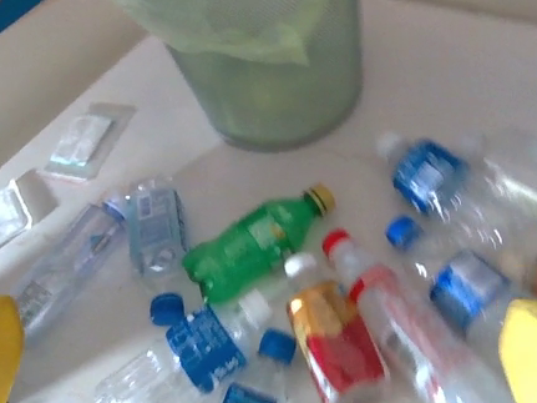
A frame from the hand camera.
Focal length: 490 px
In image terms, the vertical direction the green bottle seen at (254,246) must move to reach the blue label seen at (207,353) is down.
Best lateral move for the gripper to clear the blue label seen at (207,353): right.
